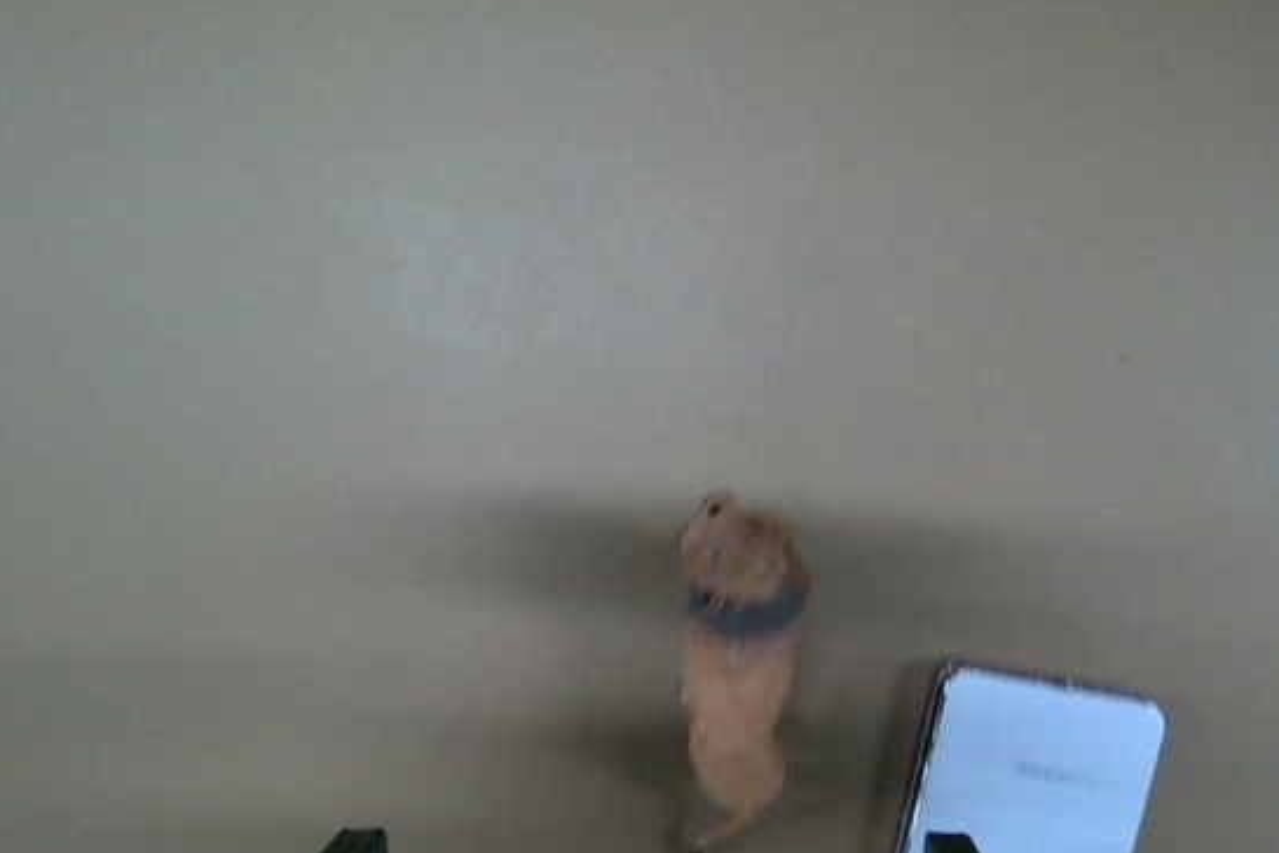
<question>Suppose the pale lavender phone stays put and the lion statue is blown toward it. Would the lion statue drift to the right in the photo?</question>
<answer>Yes</answer>
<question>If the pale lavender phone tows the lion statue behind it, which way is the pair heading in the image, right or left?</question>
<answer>Right</answer>
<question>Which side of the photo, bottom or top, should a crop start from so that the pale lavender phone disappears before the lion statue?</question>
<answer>Bottom</answer>
